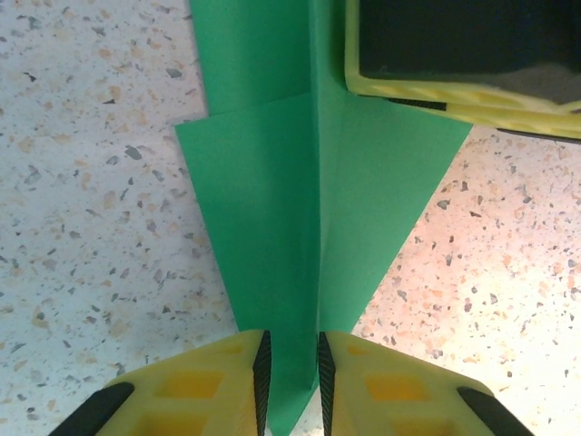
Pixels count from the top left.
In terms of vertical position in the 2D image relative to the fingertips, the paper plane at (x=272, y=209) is further up.
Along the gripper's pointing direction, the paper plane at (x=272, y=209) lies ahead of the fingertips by 2.6 cm.
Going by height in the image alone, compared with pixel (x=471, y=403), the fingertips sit higher.
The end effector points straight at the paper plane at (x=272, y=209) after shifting 0.7 cm to the left and 2.8 cm up.
